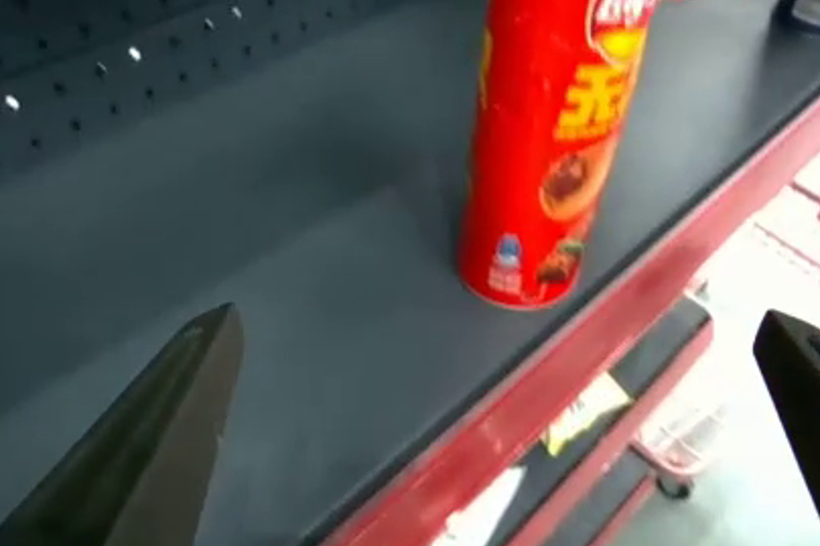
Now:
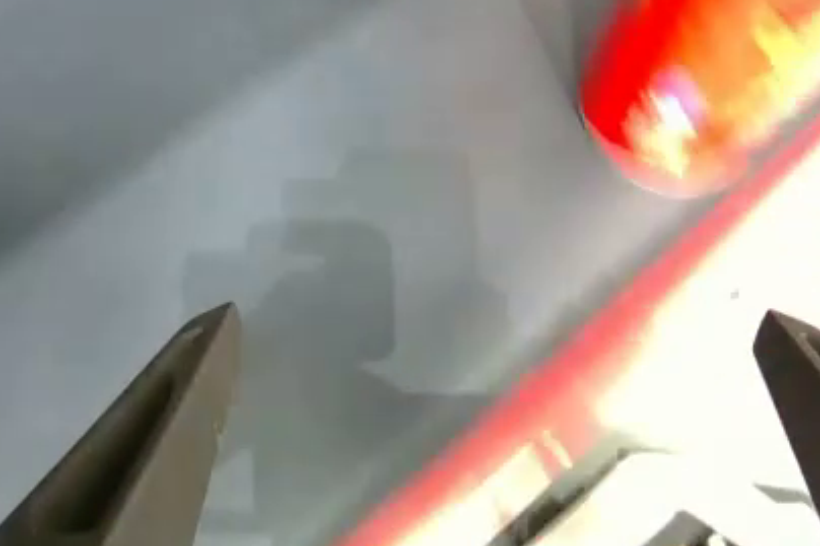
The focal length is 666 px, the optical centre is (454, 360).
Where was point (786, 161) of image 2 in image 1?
[608, 294]
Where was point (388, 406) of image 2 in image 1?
[337, 464]
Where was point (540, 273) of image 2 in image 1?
[443, 371]
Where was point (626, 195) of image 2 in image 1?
[499, 320]
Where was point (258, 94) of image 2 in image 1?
[243, 277]
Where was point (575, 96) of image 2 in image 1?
[453, 263]
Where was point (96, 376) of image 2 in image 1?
hidden
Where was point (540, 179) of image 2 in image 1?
[440, 315]
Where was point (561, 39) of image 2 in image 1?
[448, 234]
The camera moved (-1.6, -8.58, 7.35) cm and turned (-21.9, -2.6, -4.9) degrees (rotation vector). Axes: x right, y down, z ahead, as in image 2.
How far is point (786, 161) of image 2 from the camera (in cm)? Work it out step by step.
In image 1: (608, 294)
Lens distortion: small
With the camera's turn undone = (608, 294) rotated by (21.9, 2.6, 4.9) degrees = (679, 28)
Disparity in y = 28 − 161 = -133 px
Pixels from centre = 28 − 360 = -332 px
Depth = (focal length × move down − pixels from centre × move ahead) ÷ disparity = (666 × (-8.58) − (-332) × 7.35) ÷ (-133) = (-5714.28 − (-2440.2)) ÷ (-133) = -3274.08 ÷ (-133) = 24.6 cm
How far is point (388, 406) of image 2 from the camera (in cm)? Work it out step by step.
In image 1: (337, 464)
Lens distortion: small
With the camera's turn undone = (337, 464) rotated by (21.9, 2.6, 4.9) degrees = (369, 197)
Disparity in y = 197 − 406 = -209 px
Pixels from centre = 197 − 360 = -163 px
Depth = (focal length × move down − pixels from centre × move ahead) ÷ disparity = (666 × (-8.58) − (-163) × 7.35) ÷ (-209) = (-5714.28 − (-1198.05)) ÷ (-209) = -4516.23 ÷ (-209) = 21.6 cm
